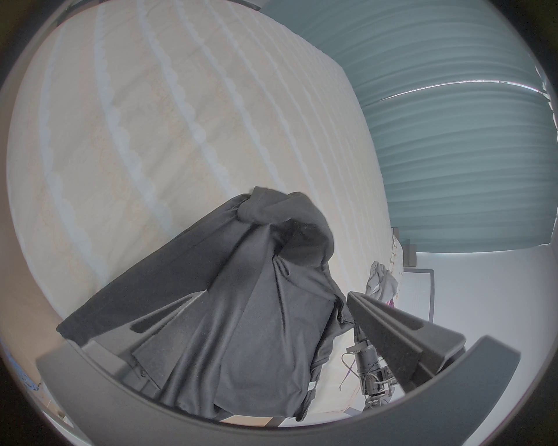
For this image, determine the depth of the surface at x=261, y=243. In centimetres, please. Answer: 17.4
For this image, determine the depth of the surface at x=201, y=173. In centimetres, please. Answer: 14.3
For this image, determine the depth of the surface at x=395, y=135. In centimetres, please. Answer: 100.2
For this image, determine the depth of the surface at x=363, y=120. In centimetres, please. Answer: 80.2
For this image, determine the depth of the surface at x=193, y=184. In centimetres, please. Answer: 13.7
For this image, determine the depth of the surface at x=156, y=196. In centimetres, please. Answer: 11.2
